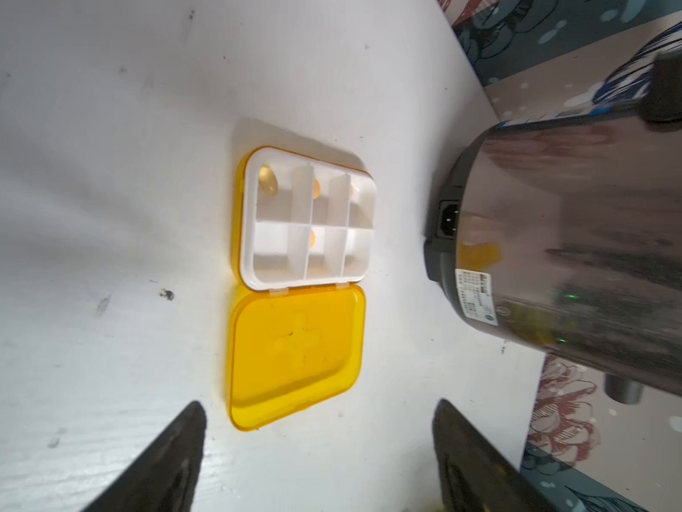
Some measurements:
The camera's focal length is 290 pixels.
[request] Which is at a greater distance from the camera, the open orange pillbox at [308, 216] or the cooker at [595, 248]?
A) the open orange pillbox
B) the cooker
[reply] B
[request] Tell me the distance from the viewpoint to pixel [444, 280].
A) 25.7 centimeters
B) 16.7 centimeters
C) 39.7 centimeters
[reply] A
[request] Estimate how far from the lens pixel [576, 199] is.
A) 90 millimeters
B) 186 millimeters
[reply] B
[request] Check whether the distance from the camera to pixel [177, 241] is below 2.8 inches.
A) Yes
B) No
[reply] B
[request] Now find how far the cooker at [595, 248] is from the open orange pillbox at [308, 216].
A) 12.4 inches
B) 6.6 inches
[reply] B
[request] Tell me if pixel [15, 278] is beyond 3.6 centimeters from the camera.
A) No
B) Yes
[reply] B
